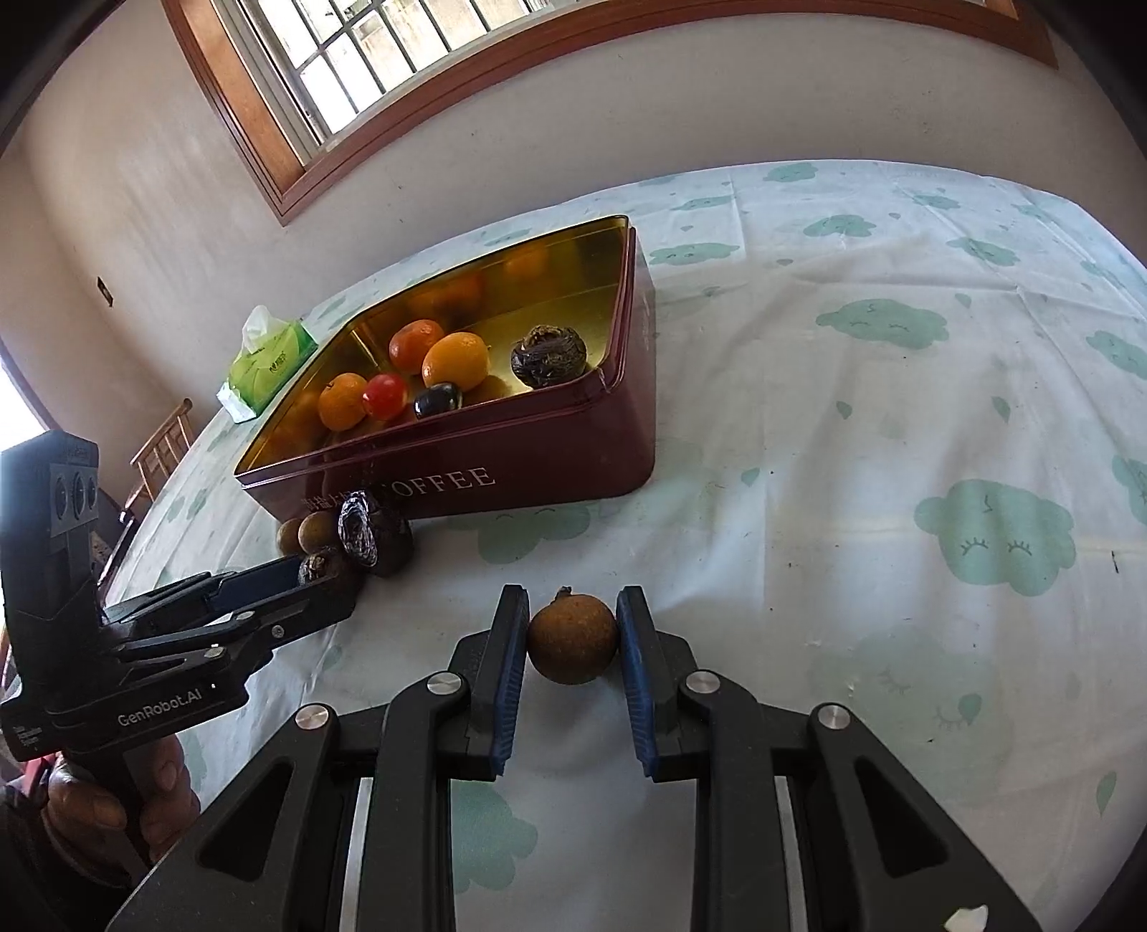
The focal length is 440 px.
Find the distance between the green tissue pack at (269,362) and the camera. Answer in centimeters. 44.1
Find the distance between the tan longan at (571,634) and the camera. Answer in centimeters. 10.7
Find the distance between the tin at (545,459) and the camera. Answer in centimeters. 15.2
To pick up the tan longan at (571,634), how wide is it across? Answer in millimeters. 24
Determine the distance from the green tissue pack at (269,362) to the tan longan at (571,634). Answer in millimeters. 541
